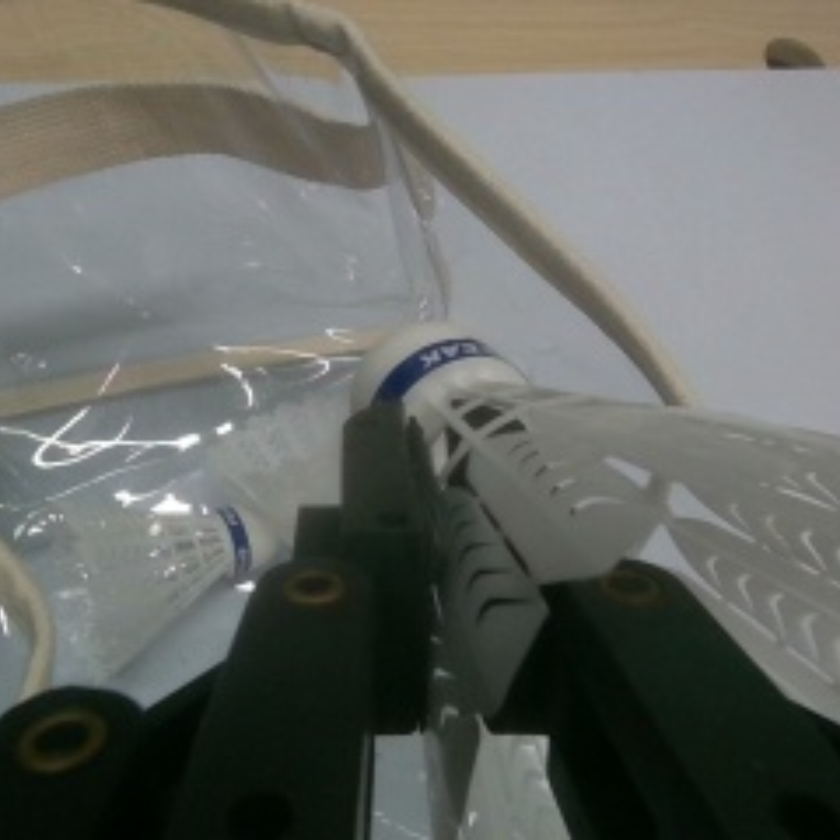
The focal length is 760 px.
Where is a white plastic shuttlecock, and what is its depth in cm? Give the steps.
Location: (124, 565)
Edges: (91, 505), (173, 618)
Span in the image = √((173 − 91)² + (618 − 505)²) = 140 px
Physical span ≈ 4.7 cm
Distance from the camera = focal length × physical span ÷ span in the image = 760 × 4.7 ÷ 140 = 25.5 cm
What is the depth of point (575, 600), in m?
0.07
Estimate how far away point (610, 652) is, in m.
0.07
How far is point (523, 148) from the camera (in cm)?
40.4
